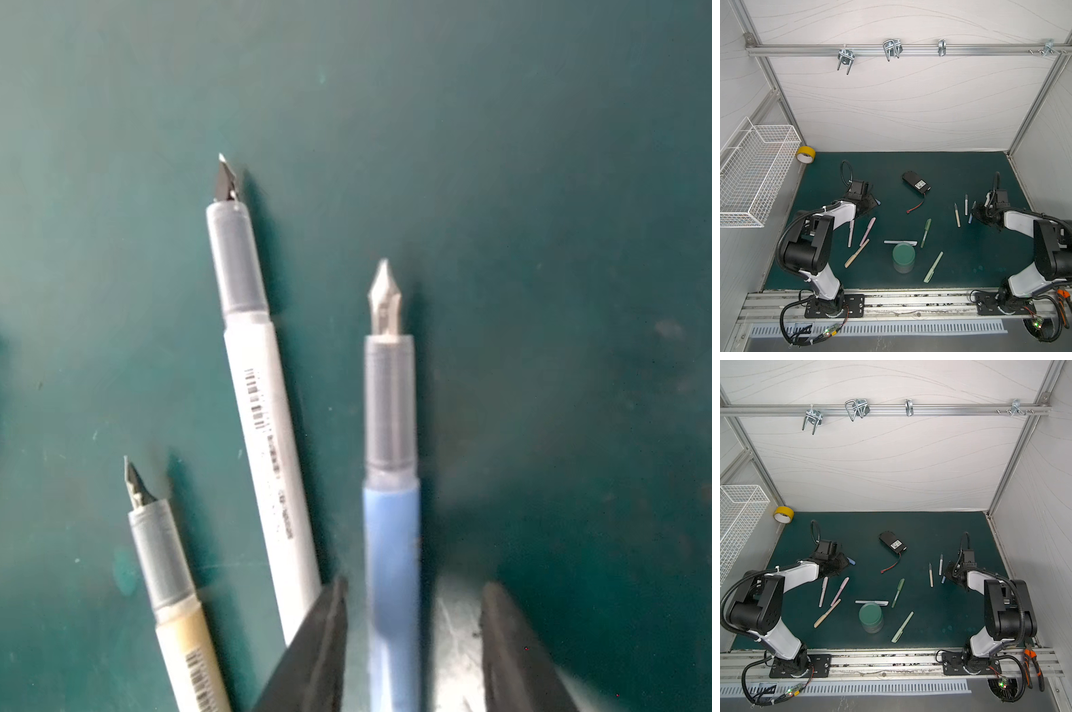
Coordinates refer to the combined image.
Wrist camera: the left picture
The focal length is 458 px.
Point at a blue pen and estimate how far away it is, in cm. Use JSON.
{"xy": [392, 555], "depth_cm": 9.9}
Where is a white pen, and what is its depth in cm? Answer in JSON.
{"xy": [264, 415], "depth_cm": 11.4}
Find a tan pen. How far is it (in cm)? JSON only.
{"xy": [175, 612], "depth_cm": 12.7}
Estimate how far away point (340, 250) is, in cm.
11.3
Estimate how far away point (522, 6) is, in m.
0.094
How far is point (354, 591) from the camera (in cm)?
11.3
